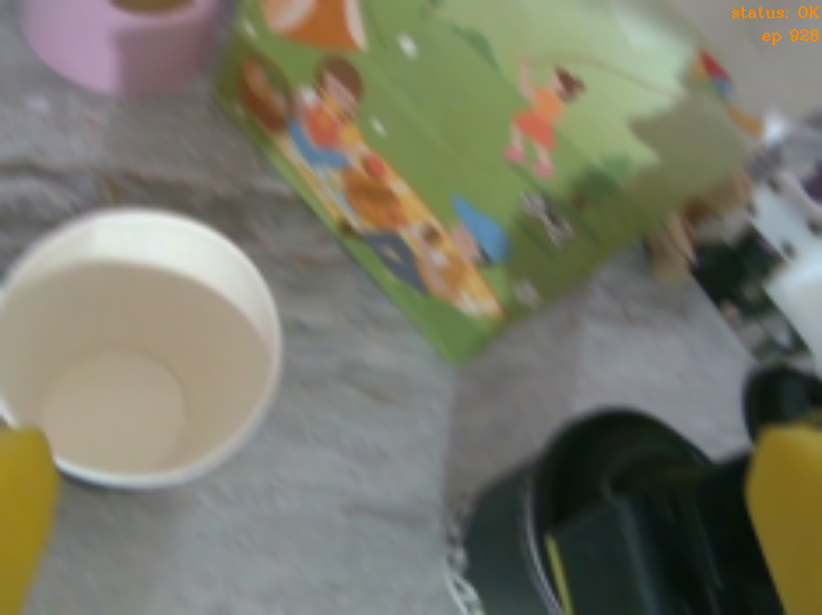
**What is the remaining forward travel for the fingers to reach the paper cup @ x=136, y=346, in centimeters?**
18.3

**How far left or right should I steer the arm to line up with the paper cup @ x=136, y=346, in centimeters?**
left: 11.7

